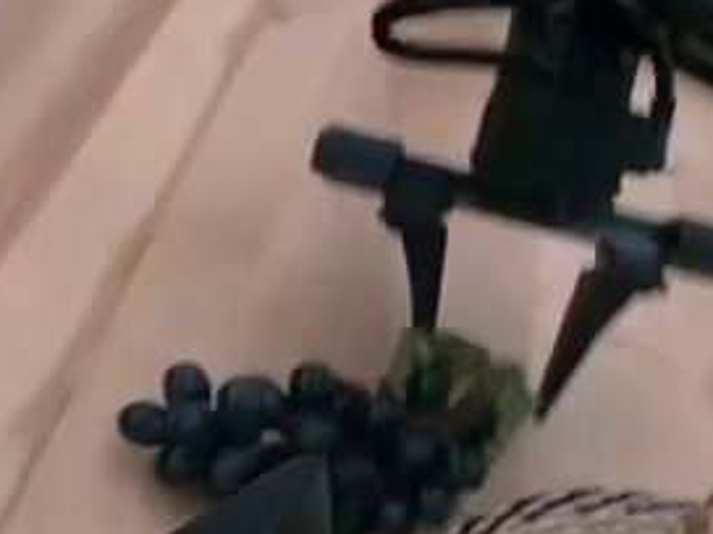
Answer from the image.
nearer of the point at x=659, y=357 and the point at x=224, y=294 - The point at x=224, y=294
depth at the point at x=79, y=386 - 33.0 centimetres
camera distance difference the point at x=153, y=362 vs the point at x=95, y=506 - 4.5 centimetres
